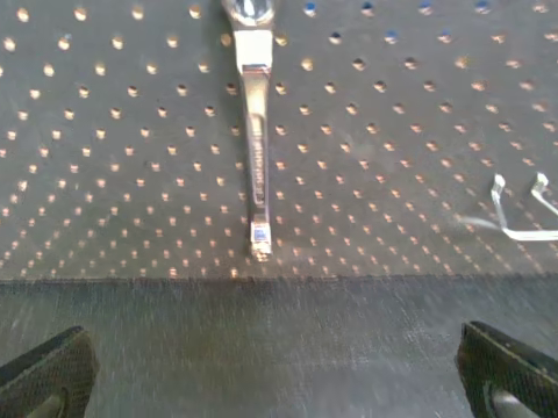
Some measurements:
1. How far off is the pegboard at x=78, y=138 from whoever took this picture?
21.7 cm
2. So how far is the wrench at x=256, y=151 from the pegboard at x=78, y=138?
10.5 cm
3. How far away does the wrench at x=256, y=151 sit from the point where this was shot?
21.9 cm
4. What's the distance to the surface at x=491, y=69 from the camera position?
19.4 cm
